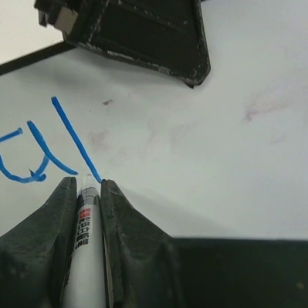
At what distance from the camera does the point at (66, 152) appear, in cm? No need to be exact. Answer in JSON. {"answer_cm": 20}
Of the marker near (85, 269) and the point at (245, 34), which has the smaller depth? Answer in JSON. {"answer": "marker near (85, 269)"}
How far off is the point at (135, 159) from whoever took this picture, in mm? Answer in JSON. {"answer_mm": 210}
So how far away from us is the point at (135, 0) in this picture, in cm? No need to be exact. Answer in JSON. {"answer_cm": 15}
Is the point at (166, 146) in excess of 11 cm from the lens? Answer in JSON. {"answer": true}
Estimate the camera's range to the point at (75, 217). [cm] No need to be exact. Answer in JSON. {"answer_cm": 11}
